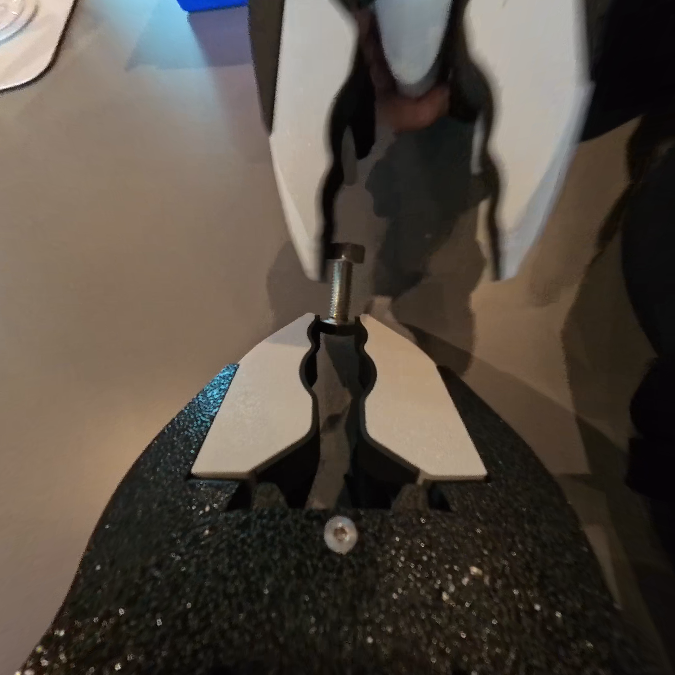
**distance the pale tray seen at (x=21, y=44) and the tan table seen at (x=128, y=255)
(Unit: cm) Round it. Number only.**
32

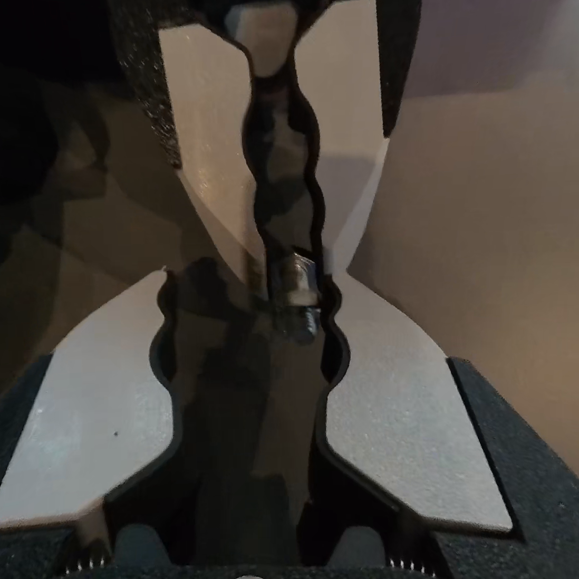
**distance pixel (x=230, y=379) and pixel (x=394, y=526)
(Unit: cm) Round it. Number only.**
10

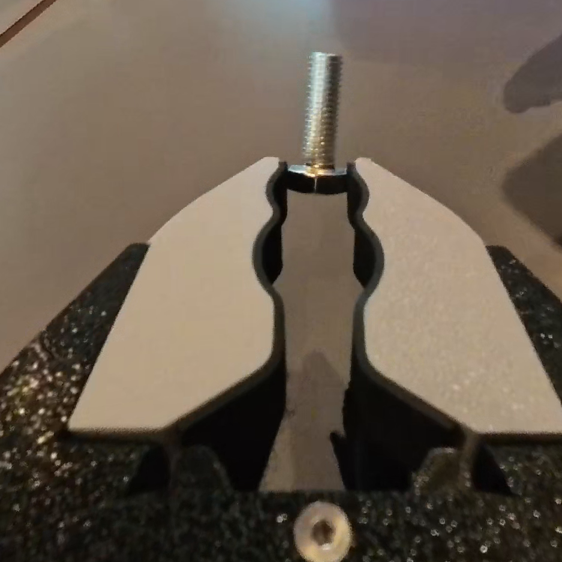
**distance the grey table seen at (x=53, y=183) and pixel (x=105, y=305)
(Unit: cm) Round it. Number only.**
22

